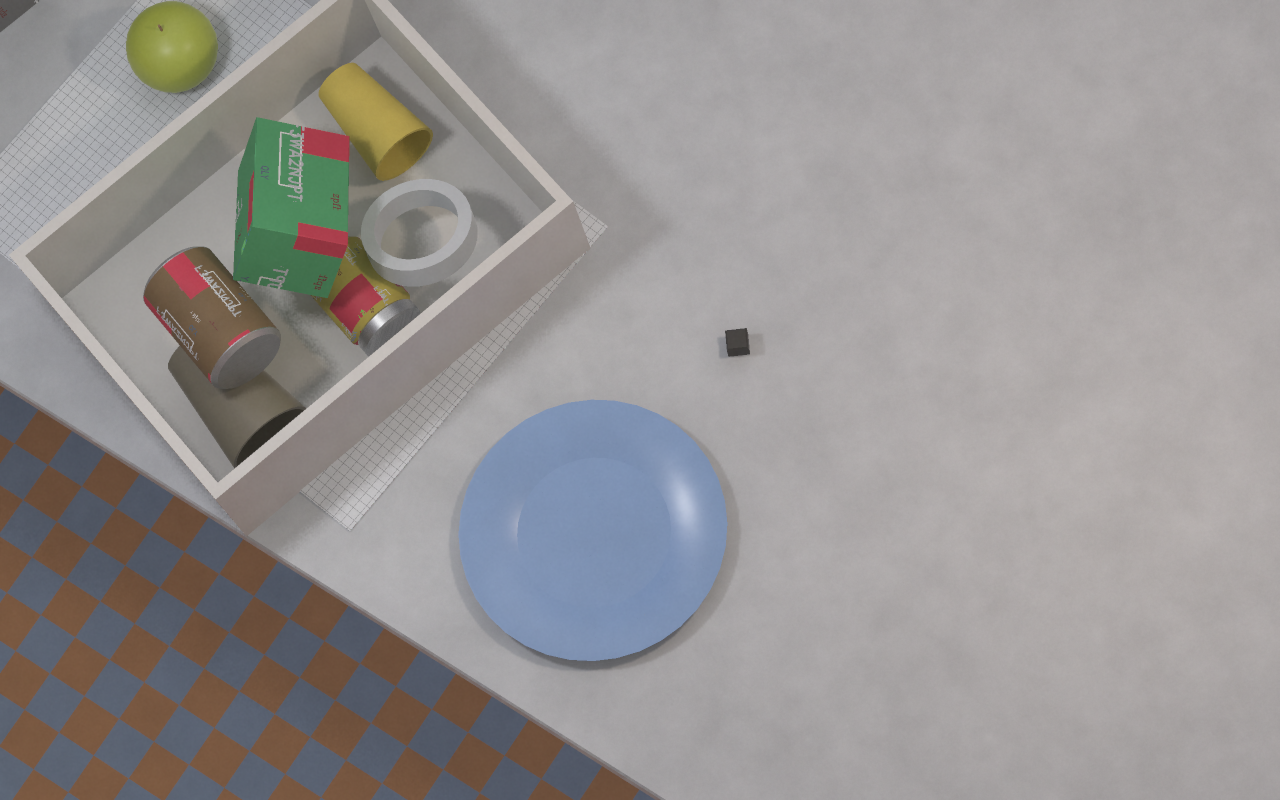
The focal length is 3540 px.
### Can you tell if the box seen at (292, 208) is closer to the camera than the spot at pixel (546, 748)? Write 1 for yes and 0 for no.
1

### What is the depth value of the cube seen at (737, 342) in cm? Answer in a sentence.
I'd say 311 centimetres.

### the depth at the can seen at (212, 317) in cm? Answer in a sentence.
I'd estimate 304 centimetres.

